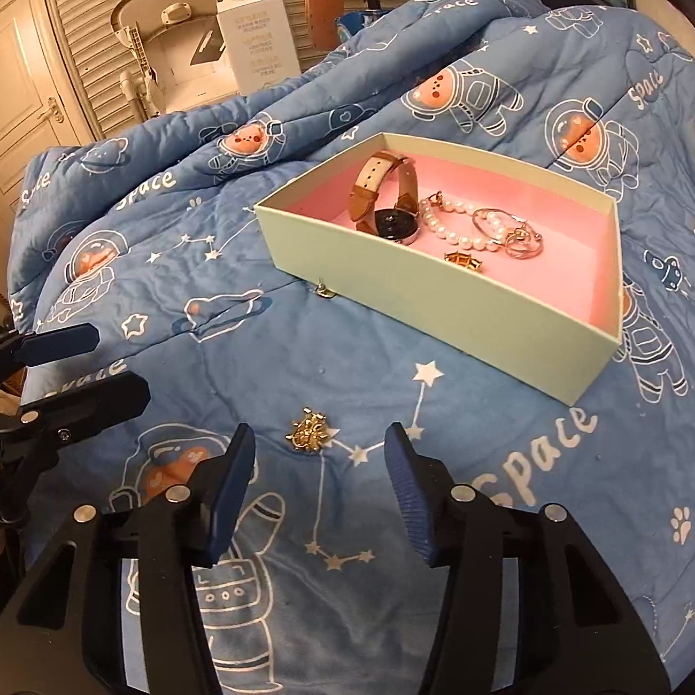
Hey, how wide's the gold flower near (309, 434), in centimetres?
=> 1.8 cm
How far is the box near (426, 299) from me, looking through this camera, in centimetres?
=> 14.3 cm
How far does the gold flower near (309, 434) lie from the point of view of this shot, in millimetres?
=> 139 mm
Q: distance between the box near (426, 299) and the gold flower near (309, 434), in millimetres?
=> 80 mm
